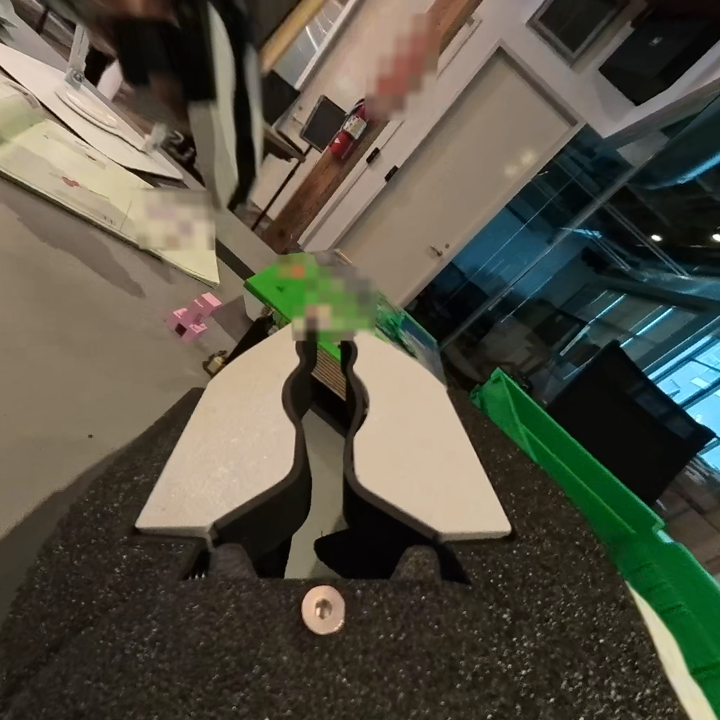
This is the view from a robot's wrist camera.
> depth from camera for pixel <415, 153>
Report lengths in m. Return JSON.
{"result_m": 3.51}
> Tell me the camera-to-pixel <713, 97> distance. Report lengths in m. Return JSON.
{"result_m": 2.19}
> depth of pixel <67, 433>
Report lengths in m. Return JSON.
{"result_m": 0.16}
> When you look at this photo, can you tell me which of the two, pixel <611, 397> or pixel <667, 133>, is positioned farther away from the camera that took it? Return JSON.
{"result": "pixel <667, 133>"}
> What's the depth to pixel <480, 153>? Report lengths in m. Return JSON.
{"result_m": 3.44}
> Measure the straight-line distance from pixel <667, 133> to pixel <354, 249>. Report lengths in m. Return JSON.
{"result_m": 2.50}
